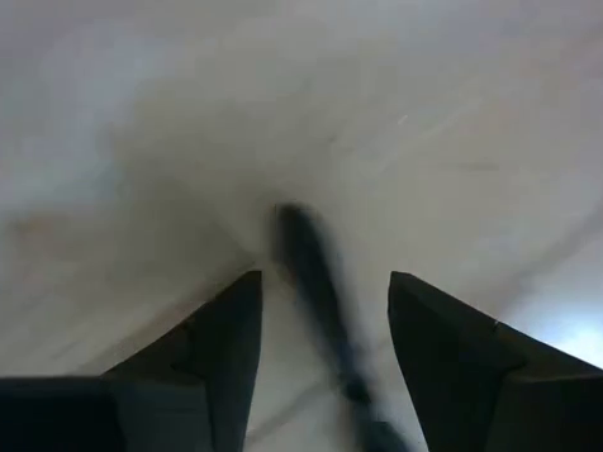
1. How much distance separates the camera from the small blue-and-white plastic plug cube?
This image doesn't seem to have a small blue-and-white plastic plug cube in it.
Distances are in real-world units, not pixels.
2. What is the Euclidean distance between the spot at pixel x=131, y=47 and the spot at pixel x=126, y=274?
5.3 centimetres.
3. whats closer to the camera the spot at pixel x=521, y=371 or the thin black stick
The spot at pixel x=521, y=371.
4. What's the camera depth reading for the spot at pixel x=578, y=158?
13.2 centimetres.
